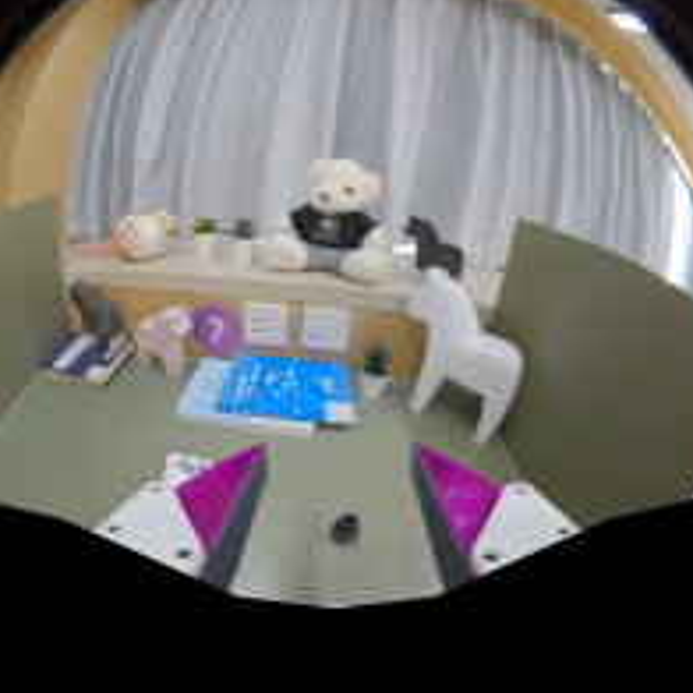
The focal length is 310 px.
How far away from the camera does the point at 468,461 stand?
1.584ft

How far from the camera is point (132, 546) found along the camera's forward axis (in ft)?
0.188

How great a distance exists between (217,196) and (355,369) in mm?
764

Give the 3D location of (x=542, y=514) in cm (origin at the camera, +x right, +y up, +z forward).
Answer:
(6.6, -5.8, 7.5)

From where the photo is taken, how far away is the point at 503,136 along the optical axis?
768mm

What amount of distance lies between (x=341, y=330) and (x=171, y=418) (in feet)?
1.181

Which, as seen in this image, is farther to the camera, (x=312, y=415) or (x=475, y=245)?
(x=475, y=245)

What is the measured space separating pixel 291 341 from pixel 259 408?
0.168 meters

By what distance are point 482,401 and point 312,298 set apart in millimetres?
430

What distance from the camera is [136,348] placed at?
605mm

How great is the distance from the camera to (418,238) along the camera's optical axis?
60.8 cm

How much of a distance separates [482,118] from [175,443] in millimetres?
1197

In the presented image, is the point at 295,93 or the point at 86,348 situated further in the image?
the point at 295,93

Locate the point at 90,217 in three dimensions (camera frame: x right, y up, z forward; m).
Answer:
(-0.962, 0.467, 0.769)

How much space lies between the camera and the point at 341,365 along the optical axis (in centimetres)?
63.8

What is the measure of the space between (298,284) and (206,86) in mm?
773

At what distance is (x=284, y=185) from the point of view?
83.1 cm

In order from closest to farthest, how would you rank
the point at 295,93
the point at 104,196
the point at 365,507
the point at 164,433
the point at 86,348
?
1. the point at 365,507
2. the point at 164,433
3. the point at 86,348
4. the point at 295,93
5. the point at 104,196

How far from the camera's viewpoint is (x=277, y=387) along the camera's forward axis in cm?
54.9

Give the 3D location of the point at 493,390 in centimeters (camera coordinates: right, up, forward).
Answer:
(24.5, -7.6, 47.3)

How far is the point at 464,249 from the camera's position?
3.293 feet

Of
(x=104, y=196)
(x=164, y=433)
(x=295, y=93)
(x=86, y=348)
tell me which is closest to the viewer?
(x=164, y=433)

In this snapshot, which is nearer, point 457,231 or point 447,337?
point 447,337
